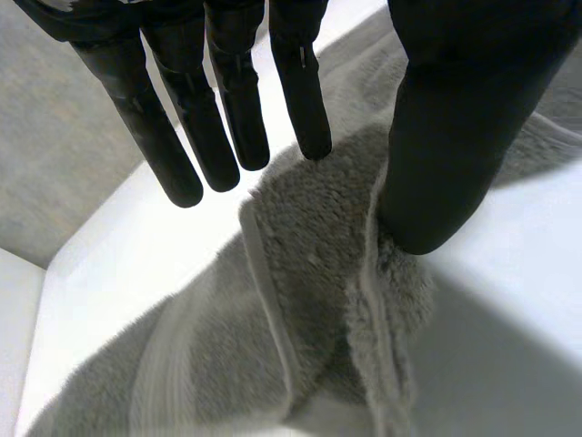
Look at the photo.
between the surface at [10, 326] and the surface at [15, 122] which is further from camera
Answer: the surface at [15, 122]
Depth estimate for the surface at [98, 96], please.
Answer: 0.608 m
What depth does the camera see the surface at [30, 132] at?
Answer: 0.585 m
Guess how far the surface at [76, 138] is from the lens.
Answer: 0.618 m
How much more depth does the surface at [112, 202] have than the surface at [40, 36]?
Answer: 0.103 m
